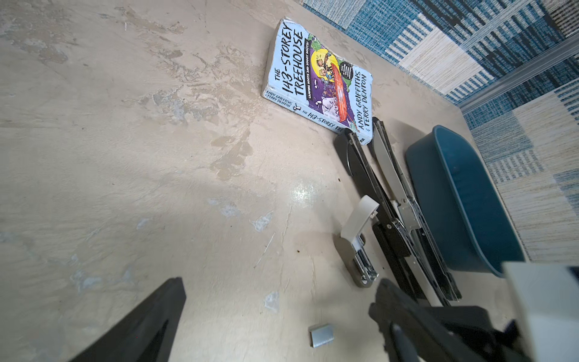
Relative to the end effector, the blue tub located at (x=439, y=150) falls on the right.
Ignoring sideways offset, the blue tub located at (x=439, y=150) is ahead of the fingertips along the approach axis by 25.6 cm.
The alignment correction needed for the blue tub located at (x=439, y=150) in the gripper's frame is 27.4 cm to the right and 3.0 cm down.
